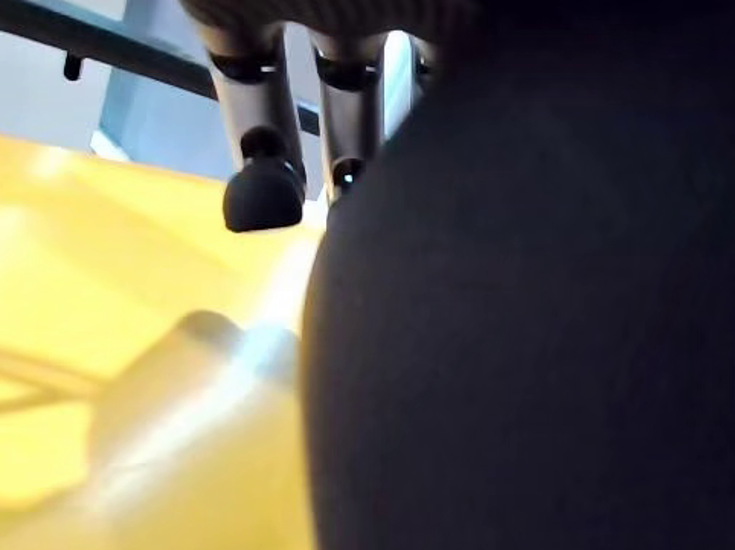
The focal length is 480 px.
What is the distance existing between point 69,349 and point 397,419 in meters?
0.072

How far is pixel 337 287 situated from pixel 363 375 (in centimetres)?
1.4

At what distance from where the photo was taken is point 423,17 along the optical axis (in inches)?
2.62

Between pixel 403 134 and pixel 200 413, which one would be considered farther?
pixel 200 413

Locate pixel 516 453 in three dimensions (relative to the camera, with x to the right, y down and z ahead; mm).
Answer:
(17, 21, 53)

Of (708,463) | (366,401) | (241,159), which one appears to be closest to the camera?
(708,463)

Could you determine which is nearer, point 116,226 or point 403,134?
point 403,134

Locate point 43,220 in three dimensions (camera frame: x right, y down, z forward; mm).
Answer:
(-82, -13, 130)

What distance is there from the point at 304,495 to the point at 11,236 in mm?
93

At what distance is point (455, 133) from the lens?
60 mm

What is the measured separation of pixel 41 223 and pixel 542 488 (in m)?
0.132

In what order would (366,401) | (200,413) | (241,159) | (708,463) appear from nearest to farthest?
(708,463), (366,401), (200,413), (241,159)

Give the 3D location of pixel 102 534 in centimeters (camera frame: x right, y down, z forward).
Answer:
(-3.8, 3.8, 7.0)

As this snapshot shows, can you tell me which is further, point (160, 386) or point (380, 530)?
point (160, 386)

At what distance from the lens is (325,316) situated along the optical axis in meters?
0.073

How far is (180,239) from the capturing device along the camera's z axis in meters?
0.147

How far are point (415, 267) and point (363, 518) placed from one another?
34 millimetres

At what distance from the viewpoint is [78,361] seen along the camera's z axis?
9.6 centimetres

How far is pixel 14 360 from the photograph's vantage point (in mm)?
88

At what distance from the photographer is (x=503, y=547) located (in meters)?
0.052

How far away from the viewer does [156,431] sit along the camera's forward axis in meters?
0.090

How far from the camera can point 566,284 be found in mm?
53

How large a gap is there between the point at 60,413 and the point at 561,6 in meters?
0.094
